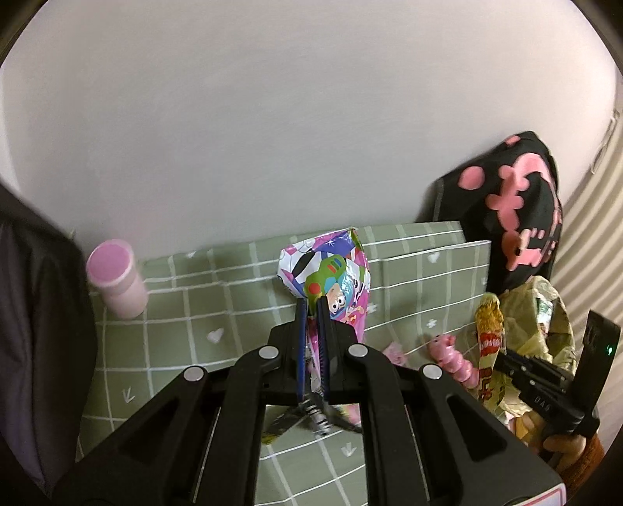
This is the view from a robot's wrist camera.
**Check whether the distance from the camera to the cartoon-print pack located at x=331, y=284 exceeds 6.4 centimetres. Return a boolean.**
True

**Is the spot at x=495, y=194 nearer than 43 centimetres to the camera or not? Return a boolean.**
True

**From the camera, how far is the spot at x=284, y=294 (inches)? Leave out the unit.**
10.6

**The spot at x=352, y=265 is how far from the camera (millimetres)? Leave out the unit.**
144

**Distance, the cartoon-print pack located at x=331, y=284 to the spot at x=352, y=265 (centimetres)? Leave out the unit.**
2.1

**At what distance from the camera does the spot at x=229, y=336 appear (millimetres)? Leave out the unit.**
220

